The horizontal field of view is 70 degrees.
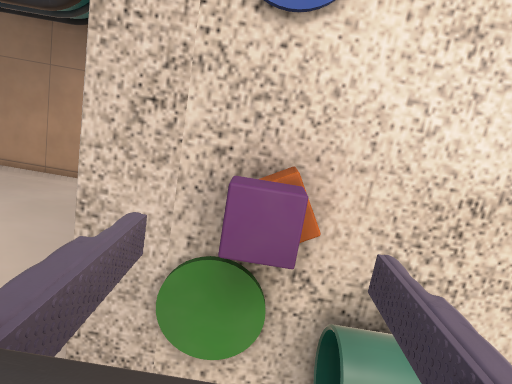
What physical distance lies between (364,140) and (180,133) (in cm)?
13.9

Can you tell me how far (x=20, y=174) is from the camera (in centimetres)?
115.1

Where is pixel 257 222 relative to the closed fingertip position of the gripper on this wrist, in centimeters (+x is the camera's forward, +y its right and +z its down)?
(2.3, -0.1, -1.6)

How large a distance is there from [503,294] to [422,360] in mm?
215

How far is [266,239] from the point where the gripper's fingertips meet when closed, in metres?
0.03

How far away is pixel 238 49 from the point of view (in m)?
0.26

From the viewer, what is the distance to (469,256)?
293 mm

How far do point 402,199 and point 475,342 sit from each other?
6.69 inches

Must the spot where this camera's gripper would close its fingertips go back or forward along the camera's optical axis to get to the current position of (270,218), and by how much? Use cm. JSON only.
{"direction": "forward", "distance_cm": 2.2}

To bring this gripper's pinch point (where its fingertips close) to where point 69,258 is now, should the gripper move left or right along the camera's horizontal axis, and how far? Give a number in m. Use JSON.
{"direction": "left", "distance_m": 0.070}

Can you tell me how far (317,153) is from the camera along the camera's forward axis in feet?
0.91

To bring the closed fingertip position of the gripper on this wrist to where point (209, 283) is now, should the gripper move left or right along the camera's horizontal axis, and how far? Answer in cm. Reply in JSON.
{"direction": "left", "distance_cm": 3.9}

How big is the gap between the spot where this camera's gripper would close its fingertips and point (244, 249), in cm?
2.8

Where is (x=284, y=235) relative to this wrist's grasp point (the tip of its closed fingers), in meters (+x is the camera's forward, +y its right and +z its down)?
(0.024, 0.016, -0.007)

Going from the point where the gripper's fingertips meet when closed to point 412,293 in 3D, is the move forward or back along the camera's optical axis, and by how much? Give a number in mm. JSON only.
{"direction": "back", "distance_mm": 47}

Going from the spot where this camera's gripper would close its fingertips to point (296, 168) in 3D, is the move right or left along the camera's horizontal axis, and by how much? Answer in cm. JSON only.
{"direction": "right", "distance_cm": 2.8}

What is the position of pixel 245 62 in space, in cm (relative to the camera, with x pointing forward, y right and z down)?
(26.5, -0.8, -9.4)

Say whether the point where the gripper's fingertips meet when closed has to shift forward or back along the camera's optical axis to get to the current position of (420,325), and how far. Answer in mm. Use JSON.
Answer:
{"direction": "back", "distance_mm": 61}

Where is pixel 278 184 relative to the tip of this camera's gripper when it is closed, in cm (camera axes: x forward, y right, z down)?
(3.9, 1.3, -4.0)

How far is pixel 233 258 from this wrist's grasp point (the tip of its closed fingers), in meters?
0.03
